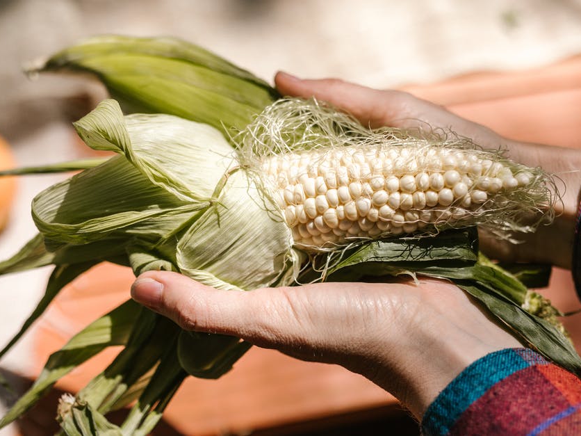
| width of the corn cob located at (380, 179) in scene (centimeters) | 5 |
